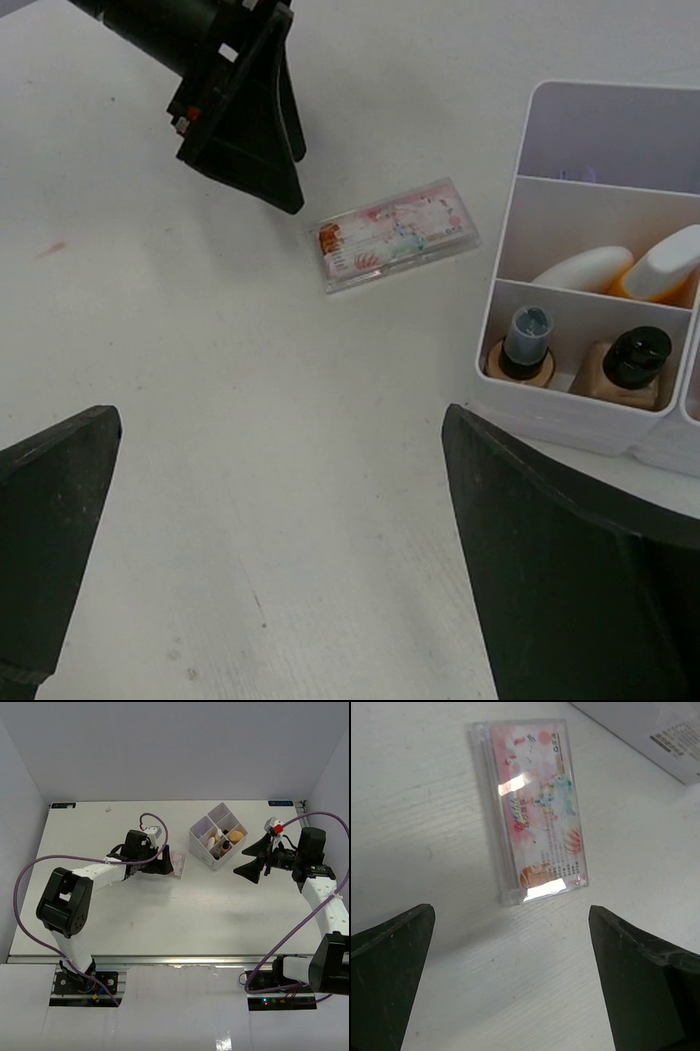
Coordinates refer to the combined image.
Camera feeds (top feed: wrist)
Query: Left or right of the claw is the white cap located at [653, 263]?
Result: right
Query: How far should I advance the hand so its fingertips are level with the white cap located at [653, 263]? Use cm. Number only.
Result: 11.3
